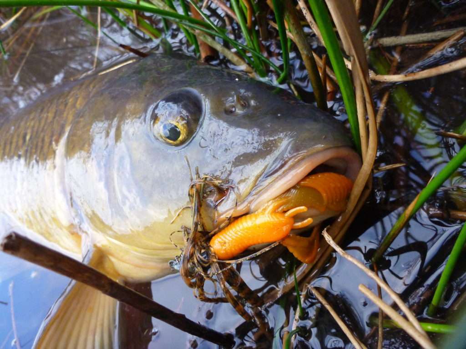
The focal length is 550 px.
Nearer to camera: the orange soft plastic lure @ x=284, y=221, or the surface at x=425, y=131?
The orange soft plastic lure @ x=284, y=221.
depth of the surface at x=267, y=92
26.2 centimetres.
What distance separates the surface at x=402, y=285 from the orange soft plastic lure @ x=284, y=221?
7.2 centimetres.
